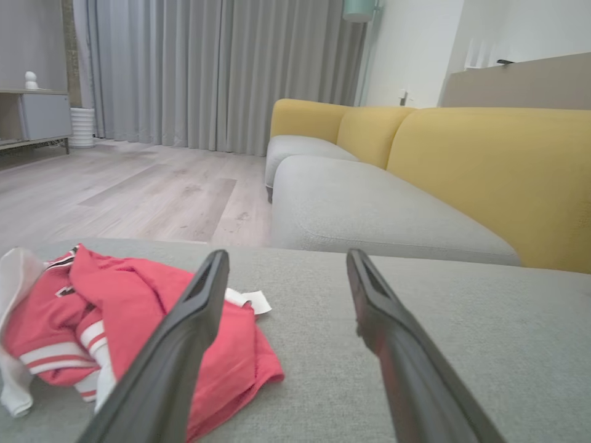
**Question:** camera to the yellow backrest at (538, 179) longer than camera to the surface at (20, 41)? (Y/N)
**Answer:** N

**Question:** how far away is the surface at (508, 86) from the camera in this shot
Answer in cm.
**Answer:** 130.7 centimeters

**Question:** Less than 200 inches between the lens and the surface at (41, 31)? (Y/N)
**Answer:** Y

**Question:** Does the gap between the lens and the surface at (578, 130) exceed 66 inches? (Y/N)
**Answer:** N

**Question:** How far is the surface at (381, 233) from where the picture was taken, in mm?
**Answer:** 673 millimeters

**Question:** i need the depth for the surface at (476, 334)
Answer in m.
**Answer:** 0.301 meters

